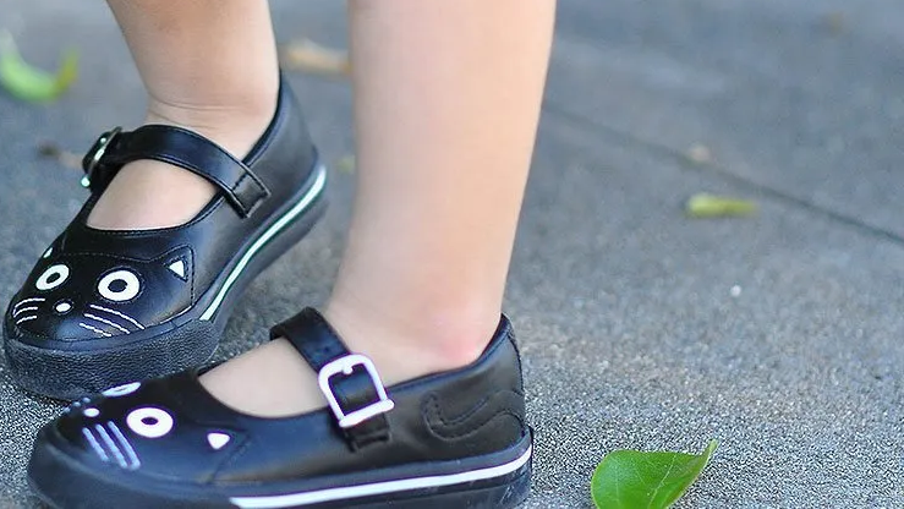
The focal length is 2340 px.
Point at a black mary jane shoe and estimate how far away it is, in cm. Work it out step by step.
Pixel: (162, 268)
Edge pixels: (18, 379), (310, 138)
Span in pixels = √((310 - 18)² + (379 - 138)²) = 379 px
Real span ≈ 13.0 cm
Depth = focal length · real span / span in pixels = 2340 · 13.0 / 379 = 80.3 cm
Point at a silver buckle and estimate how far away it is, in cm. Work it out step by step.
Pixel: (346, 371)
Edge pixels: (332, 360), (374, 415)
Span in pixels = √((374 - 332)² + (415 - 360)²) = 69 px
Real span ≈ 2.1 cm
Depth = focal length · real span / span in pixels = 2340 · 2.1 / 69 = 71.2 cm
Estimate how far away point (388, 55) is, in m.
0.69
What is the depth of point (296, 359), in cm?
72.6
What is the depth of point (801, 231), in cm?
97.6
